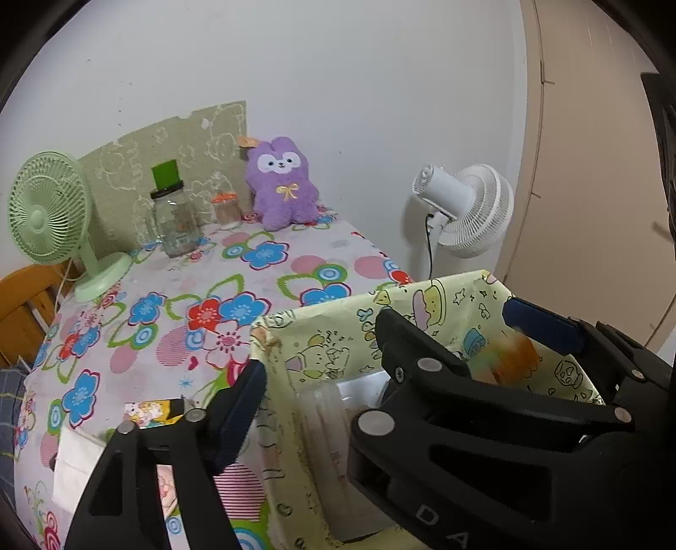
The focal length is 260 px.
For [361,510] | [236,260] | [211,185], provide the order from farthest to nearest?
[211,185]
[236,260]
[361,510]

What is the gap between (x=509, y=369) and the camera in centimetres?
17.3

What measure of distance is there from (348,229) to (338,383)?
34.5 cm

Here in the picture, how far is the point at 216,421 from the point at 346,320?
0.382 ft

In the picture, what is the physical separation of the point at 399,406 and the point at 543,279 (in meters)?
1.182

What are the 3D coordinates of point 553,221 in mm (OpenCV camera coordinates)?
(849, -297, 751)

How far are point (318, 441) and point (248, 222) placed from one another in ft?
1.619

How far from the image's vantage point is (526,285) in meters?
0.982

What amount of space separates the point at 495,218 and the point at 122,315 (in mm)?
795

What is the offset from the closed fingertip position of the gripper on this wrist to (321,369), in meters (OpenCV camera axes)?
(-0.014, 0.022, 0.064)

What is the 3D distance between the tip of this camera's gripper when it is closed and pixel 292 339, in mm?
51

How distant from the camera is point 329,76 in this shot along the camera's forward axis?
461mm

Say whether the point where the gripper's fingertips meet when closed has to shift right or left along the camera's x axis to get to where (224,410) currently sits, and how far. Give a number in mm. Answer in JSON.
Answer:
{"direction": "left", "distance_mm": 38}

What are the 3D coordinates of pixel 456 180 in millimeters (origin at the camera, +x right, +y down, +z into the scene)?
(301, -300, 586)

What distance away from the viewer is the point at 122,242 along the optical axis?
0.471 meters

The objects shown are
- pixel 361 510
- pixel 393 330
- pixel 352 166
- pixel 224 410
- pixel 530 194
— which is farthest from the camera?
pixel 530 194

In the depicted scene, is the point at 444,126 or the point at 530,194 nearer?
the point at 444,126

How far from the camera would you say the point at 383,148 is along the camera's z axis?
2.078ft

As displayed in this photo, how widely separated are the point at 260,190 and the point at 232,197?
0.059 m

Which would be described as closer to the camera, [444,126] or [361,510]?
[361,510]

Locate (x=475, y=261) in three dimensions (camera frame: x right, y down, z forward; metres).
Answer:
(0.623, -0.158, 1.088)

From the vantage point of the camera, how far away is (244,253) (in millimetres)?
430

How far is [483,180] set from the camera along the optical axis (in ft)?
1.878

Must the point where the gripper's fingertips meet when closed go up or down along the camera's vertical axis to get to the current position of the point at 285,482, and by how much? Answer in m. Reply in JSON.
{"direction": "down", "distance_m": 0.044}

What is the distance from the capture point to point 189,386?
22.5 cm

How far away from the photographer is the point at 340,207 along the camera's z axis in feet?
2.273

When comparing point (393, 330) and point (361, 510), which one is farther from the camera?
point (361, 510)
